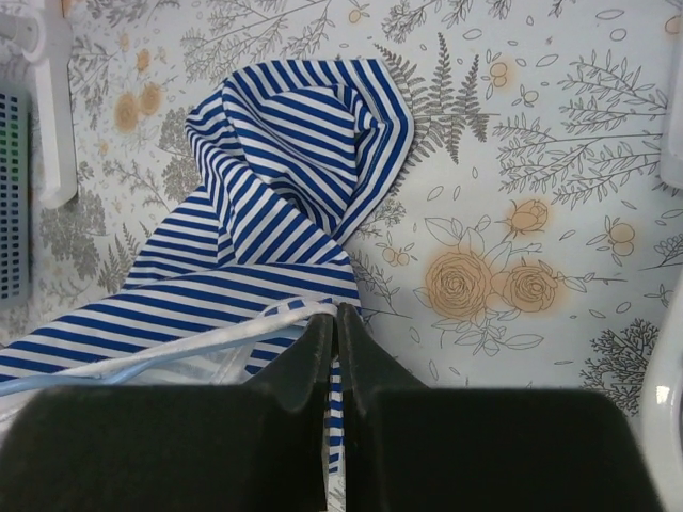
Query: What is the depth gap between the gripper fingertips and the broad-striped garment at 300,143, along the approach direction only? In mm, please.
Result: About 153 mm
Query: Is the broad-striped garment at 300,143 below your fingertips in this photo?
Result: No
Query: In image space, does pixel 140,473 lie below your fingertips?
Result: Yes
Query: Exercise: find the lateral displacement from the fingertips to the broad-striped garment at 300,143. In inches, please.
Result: 1.0 in to the left
